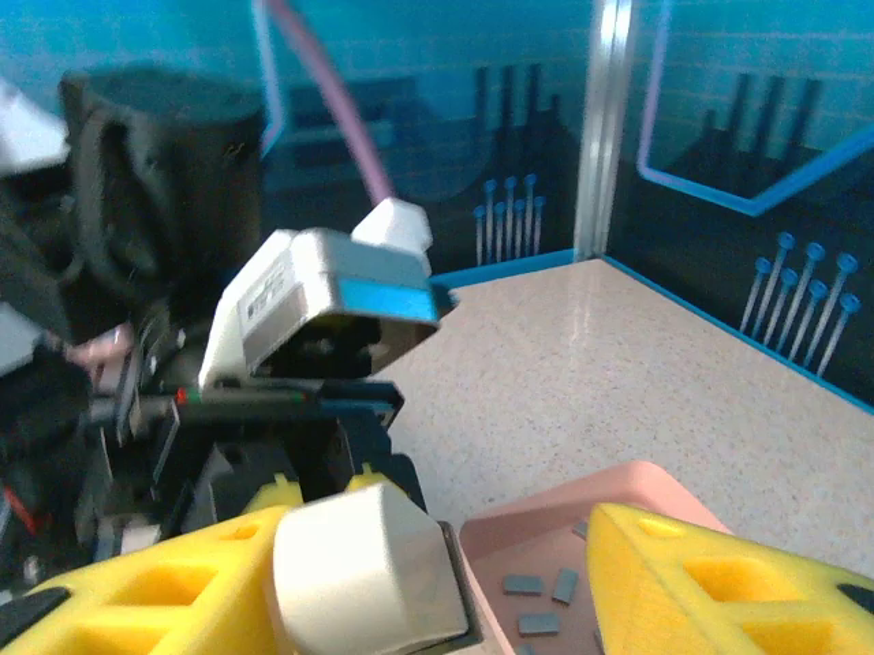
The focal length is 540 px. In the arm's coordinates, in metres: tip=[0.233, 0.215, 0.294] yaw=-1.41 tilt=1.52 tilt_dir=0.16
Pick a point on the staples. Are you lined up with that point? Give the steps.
Staples: pixel (526, 584)
Where the gripper would land if lowered vertically: below the picture
Offset right in the picture ~ 0.052 m
Offset up in the picture ~ 0.184 m
Picture right, in the arm's axes = (cos(yaw), sin(yaw)) = (cos(-1.41), sin(-1.41)) = (0.160, -0.987)
Picture up, in the arm's axes = (-sin(yaw), cos(yaw)) = (0.987, 0.160)
Move = offset right * picture right + offset up * picture up = 0.052 * (0.160, -0.987) + 0.184 * (0.987, 0.160) = (0.190, -0.022) m
Goal = tip + move = (0.233, 0.215) + (0.190, -0.022) = (0.423, 0.193) m
Length of the move = sqrt(0.190**2 + (-0.022)**2) = 0.191 m
Lined up (within 0.02 m)? 0.191 >= 0.02, so no
